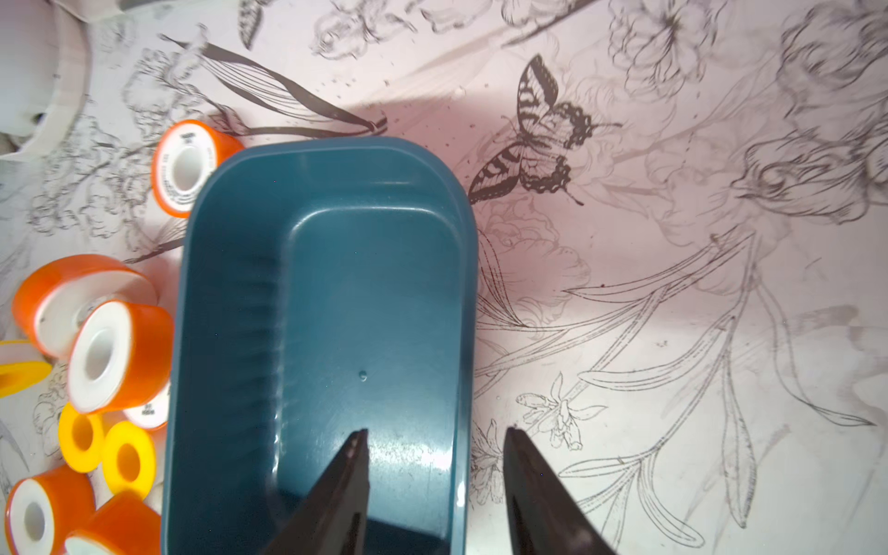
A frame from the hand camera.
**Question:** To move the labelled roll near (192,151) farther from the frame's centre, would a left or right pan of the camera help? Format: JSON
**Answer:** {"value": "right"}

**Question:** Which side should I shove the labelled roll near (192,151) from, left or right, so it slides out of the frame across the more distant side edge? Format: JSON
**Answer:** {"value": "left"}

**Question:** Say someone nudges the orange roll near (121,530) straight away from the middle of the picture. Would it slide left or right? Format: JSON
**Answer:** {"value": "left"}

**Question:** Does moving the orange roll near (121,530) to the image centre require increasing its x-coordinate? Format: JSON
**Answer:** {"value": "yes"}

